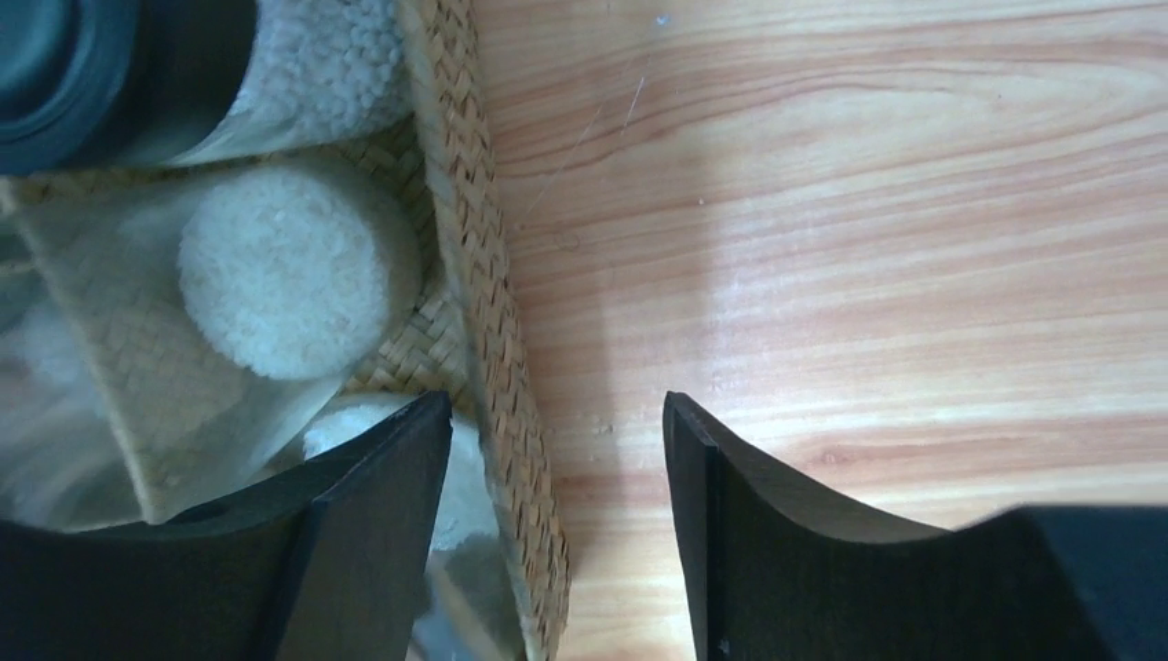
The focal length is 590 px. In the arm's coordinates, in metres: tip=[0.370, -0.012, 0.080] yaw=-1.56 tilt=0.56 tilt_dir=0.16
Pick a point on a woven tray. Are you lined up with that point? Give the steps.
Woven tray: at (456, 203)
Spot straight below the gripper: (577, 333)
Offset right in the image: about -0.022 m
Offset up in the image: about 0.050 m
Image right, in the arm's axes = (cos(yaw), sin(yaw)) = (cos(-1.56), sin(-1.56)) = (0.011, -1.000)
Image up, in the arm's axes = (-sin(yaw), cos(yaw)) = (1.000, 0.011)
Move = offset right * image right + offset up * image up = -0.022 * (0.011, -1.000) + 0.050 * (1.000, 0.011) = (0.050, 0.023) m
Target = tip + move = (0.370, -0.012) + (0.050, 0.023) = (0.420, 0.011) m
Distance to move = sqrt(0.050^2 + 0.023^2) = 0.055 m
Lined up (within 0.02 m)? 0.055 >= 0.02, so no
